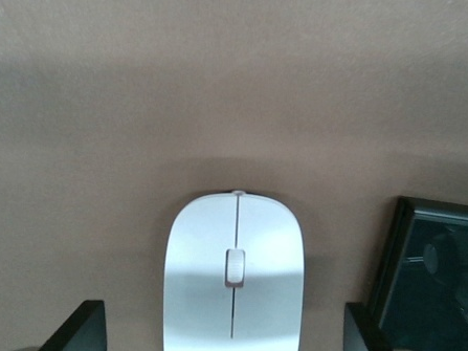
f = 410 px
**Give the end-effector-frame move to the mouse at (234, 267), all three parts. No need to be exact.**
0 inches right; 1 inch up; 0 inches back.

